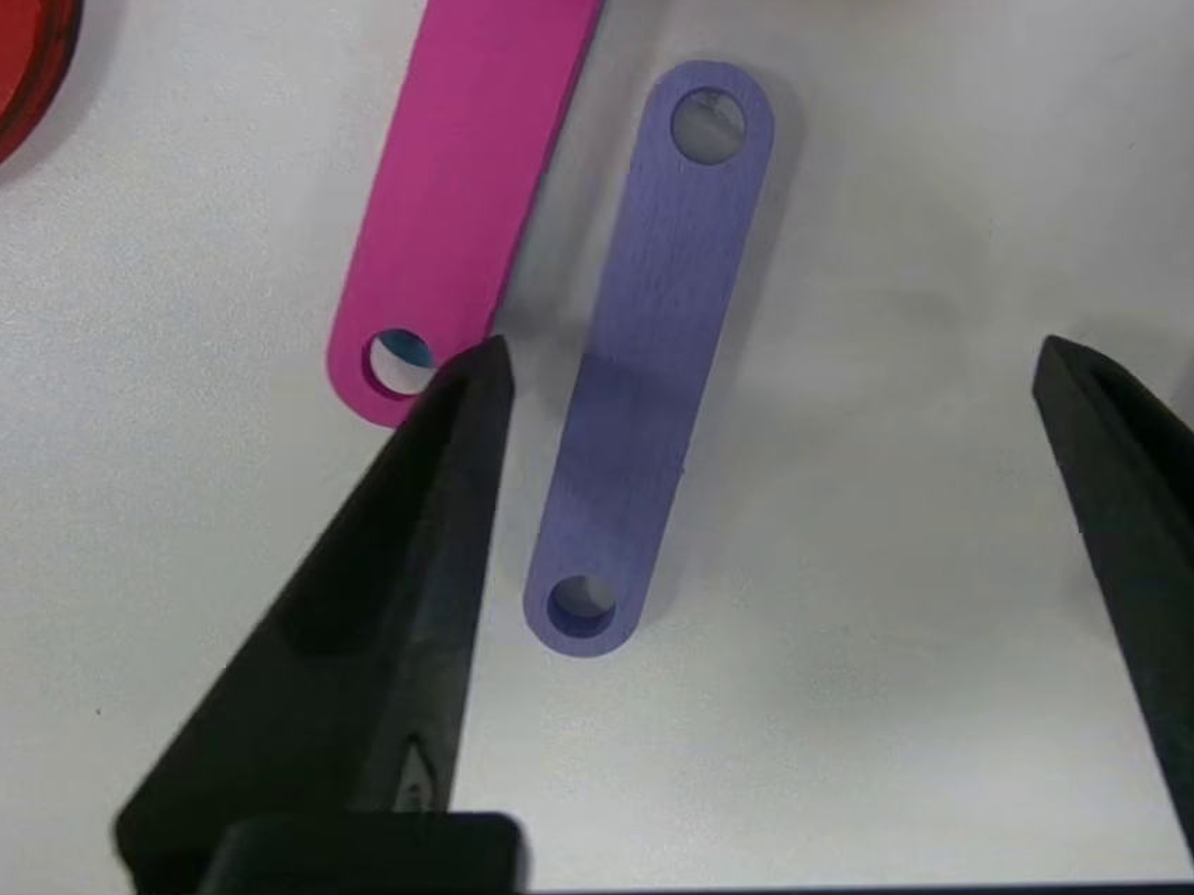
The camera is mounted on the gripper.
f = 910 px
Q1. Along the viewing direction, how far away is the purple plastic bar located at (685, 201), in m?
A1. That's 0.122 m.

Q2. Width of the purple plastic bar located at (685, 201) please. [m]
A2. Around 0.017 m, I'd say.

